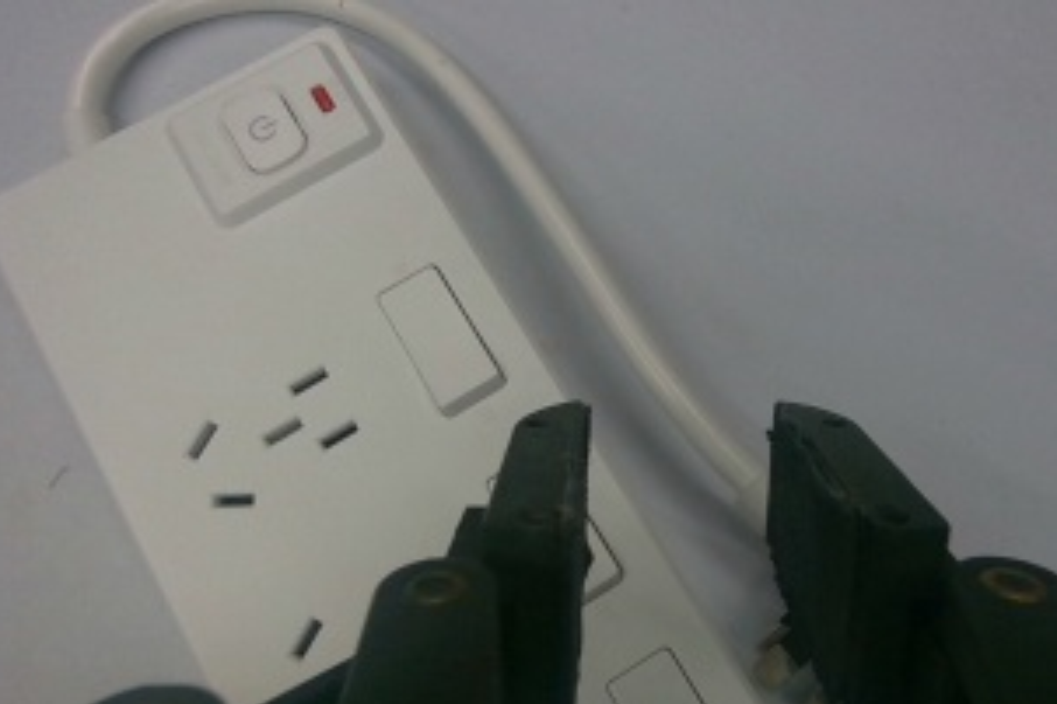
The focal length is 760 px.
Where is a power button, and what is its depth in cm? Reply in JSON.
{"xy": [260, 120], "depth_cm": 15.8}
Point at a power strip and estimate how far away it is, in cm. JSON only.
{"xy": [288, 355], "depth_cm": 15.1}
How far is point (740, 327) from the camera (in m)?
0.178
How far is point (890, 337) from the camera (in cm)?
17.8
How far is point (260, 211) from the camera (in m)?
0.156
